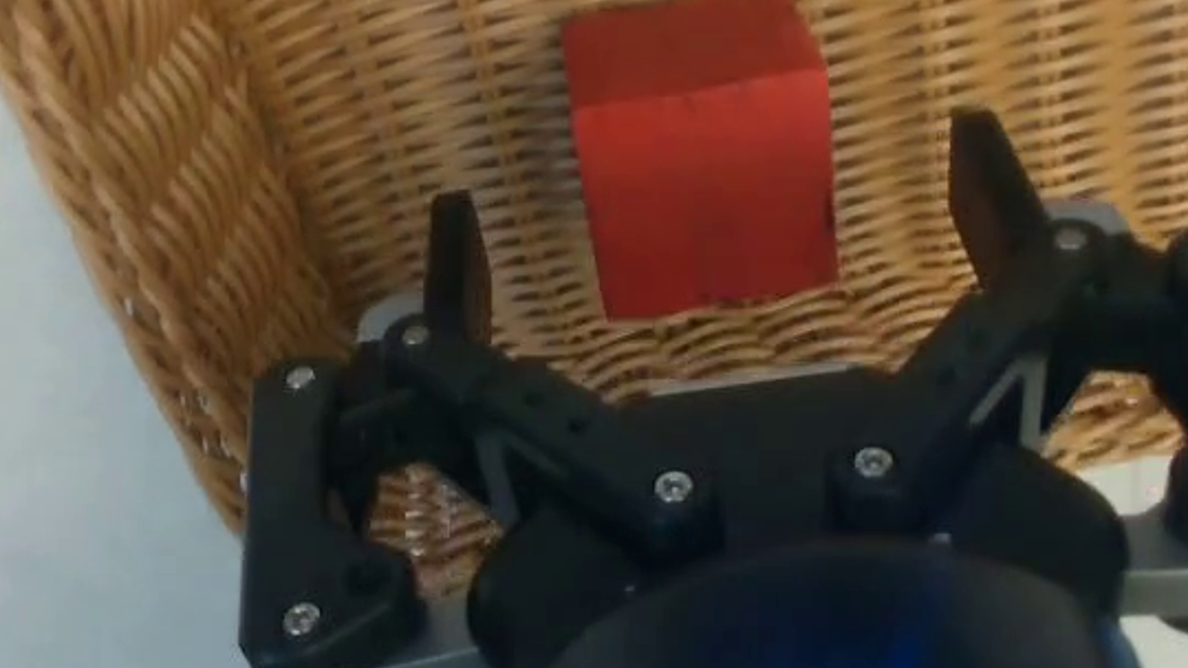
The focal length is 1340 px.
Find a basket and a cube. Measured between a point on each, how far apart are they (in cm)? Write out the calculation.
Basket: pixel (106, 102), depth ≈ 26.3 cm
Cube: pixel (697, 146), depth ≈ 26.0 cm
Gap across the image ≈ 11.5 cm
Depth gap = 26.3 - 26.0 = 0.3 cm
Straight-line distance = √(gap across the image² + depth gap²) = √(11.5² + 0.3²) = 11.5 cm
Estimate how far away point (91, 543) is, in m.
0.40
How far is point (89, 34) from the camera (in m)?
0.25
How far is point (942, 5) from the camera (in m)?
0.30
